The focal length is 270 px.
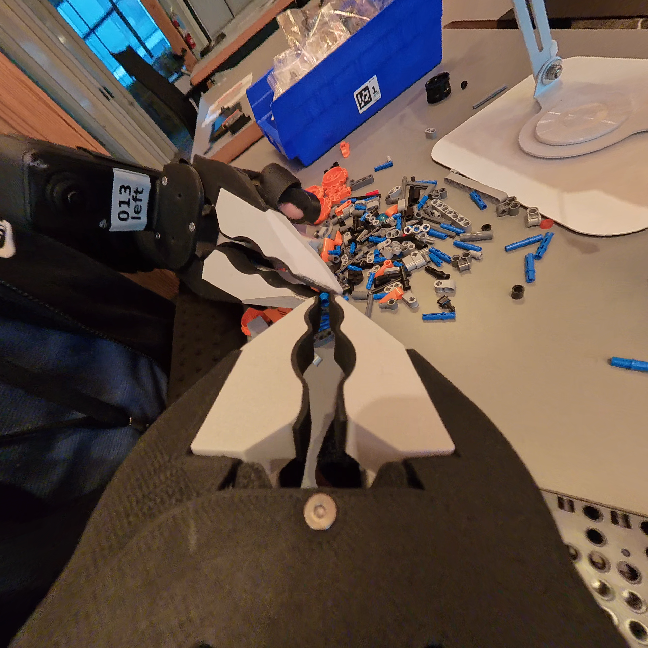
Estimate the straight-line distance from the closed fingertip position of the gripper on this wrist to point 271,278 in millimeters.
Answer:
39

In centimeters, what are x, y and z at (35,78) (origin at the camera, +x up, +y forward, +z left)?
(258.5, 286.2, 303.6)

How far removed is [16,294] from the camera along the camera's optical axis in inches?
8.33

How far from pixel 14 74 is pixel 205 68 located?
1.339 meters

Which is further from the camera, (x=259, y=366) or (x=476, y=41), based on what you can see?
(x=476, y=41)

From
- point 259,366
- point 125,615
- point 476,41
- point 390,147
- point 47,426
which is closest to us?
point 125,615

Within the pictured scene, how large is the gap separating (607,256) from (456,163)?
172 millimetres

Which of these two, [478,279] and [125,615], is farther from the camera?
[478,279]

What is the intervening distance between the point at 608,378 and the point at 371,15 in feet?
1.919

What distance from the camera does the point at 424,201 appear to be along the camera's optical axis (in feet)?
0.906

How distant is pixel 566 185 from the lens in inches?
8.48

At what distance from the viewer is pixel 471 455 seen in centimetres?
6.3

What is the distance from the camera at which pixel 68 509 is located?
0.655 feet

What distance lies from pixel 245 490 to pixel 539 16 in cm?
39.9

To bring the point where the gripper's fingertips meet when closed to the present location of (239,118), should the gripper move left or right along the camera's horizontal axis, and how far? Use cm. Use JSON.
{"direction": "left", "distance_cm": 20.4}

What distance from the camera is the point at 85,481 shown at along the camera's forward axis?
0.212 metres

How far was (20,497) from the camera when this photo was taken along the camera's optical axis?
18.2cm

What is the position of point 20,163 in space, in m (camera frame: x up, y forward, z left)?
(0.074, 0.126, 0.141)

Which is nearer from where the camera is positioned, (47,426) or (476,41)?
(47,426)

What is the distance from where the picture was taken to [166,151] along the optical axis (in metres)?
4.602

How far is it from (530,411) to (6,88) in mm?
889

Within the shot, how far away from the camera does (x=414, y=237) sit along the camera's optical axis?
258 millimetres

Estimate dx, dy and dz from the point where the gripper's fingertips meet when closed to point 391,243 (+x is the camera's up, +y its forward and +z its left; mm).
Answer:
(65, 117, -66)

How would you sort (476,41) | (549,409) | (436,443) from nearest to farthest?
1. (436,443)
2. (549,409)
3. (476,41)

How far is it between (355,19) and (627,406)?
0.588 meters

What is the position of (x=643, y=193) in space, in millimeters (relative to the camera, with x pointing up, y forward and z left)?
(89, 185, -218)

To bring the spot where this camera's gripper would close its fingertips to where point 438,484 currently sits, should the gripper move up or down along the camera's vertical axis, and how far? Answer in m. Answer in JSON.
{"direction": "down", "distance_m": 0.049}
